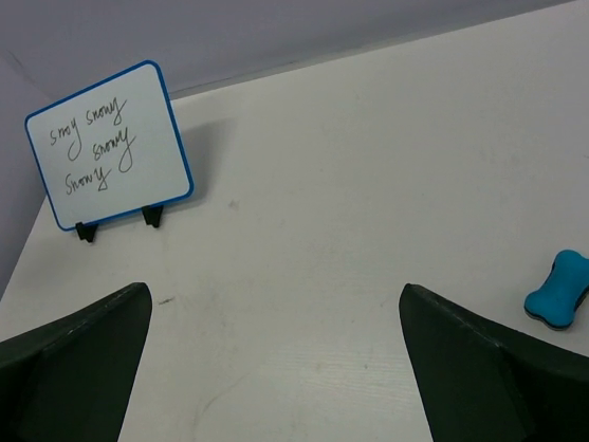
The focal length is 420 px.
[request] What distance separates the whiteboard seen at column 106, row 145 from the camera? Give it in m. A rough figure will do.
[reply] 0.67 m.
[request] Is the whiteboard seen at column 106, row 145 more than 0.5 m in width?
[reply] No.
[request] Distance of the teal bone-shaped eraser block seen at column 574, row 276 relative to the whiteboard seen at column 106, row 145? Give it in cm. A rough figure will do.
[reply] 64 cm.
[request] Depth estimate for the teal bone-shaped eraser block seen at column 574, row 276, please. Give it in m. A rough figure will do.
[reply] 0.37 m.
